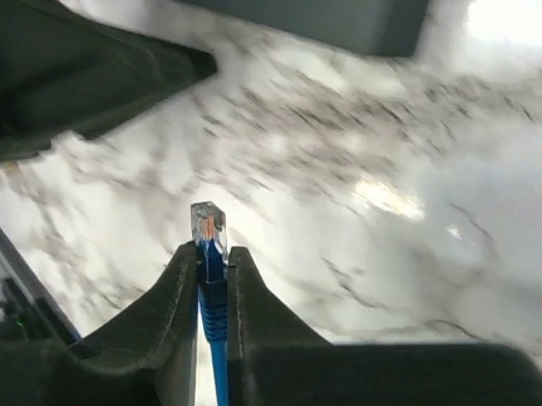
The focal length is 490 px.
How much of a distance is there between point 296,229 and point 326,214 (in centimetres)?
1.9

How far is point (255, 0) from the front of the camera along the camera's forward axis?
176 mm

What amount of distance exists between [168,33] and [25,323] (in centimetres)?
41.2

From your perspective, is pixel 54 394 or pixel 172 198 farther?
pixel 172 198

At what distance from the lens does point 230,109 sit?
0.771 ft

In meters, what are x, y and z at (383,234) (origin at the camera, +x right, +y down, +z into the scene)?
(0.040, 0.012, 0.182)

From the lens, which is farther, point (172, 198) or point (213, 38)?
point (172, 198)

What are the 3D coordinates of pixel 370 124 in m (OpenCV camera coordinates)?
(0.036, -0.028, 0.179)

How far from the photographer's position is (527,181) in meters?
0.144

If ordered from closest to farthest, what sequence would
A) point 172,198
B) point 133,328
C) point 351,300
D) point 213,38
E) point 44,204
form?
point 133,328
point 351,300
point 213,38
point 172,198
point 44,204

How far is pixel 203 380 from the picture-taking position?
287 millimetres

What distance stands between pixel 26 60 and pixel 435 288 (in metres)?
0.175

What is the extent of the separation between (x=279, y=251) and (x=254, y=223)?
19 millimetres

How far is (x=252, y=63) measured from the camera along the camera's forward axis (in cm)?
21.9

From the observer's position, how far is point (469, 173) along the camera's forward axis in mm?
156

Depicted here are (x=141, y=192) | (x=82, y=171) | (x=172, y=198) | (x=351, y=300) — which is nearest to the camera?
(x=351, y=300)

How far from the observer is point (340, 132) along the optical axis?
18.9 centimetres

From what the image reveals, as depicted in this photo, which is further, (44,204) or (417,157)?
(44,204)

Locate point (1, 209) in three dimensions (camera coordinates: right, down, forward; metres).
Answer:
(-0.329, 0.009, 0.579)

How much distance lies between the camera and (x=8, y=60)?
0.605ft

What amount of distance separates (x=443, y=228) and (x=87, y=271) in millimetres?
317

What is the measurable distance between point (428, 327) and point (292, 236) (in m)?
0.068

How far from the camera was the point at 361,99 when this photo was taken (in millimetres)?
180
